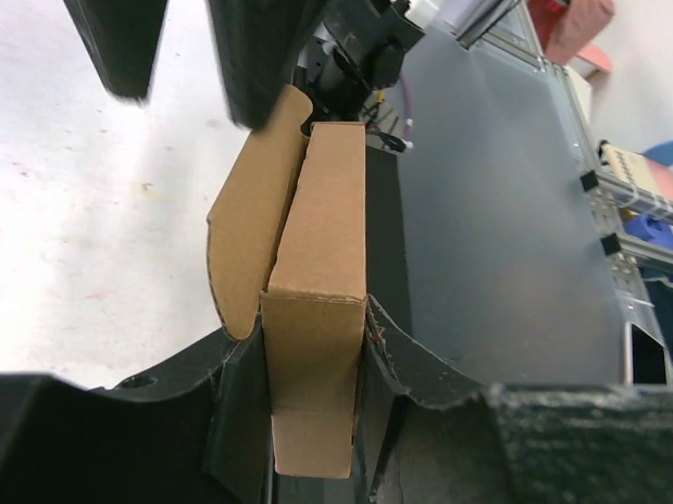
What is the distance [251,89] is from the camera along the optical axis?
0.331ft

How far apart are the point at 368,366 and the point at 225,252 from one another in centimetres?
4.0

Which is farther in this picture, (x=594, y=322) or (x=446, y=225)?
(x=594, y=322)

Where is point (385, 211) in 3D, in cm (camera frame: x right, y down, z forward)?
(5.3, -4.4, 46.6)

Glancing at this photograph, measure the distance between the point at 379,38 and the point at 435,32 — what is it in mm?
385

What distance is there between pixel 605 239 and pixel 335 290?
68.8cm

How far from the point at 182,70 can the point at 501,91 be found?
0.521 metres

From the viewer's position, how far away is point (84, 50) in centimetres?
38.1

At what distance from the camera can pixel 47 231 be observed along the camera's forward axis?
306mm

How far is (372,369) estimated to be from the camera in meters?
0.082

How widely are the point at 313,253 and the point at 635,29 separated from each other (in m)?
2.953

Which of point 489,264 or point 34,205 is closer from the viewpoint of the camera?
point 34,205

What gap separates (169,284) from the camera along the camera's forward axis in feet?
1.084

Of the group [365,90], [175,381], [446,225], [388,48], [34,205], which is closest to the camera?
[175,381]

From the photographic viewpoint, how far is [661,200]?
0.756m

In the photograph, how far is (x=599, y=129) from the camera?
2.323 meters

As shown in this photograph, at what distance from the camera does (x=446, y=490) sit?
37mm

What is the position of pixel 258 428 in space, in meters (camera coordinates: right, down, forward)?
(-0.018, 0.041, 0.098)

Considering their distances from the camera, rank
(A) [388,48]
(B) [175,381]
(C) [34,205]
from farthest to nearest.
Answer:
(A) [388,48] → (C) [34,205] → (B) [175,381]

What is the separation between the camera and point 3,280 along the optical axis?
0.281 meters

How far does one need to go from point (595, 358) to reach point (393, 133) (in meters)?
0.376

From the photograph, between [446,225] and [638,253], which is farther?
[638,253]

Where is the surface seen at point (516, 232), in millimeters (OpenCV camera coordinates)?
(238, -25, 564)
